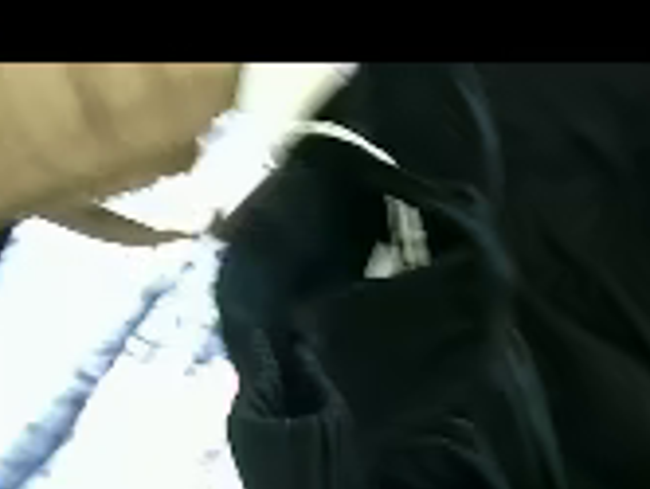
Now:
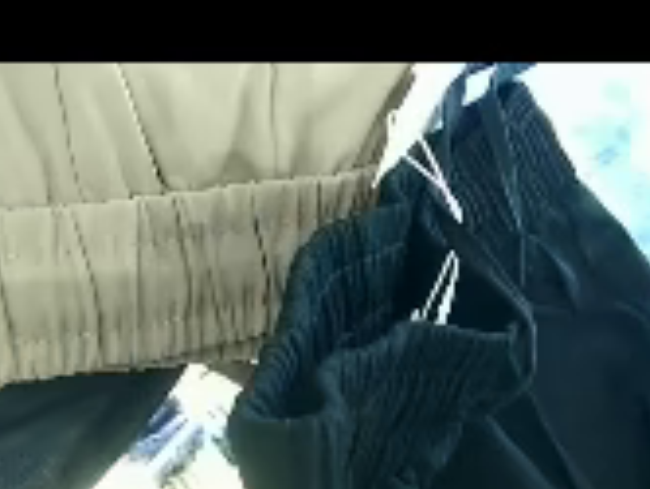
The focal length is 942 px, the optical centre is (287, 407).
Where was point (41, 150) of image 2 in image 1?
out of view
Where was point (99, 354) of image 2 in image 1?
out of view
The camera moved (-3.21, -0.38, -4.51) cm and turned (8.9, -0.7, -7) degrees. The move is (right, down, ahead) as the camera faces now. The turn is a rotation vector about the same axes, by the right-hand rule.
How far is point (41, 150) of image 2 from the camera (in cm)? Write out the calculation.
Match in image 1: out of view, so can't triangulate
Depth by eye ≈ 27.6 cm
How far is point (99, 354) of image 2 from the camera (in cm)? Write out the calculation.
Match in image 1: out of view, so can't triangulate
Depth by eye ≈ 30.0 cm
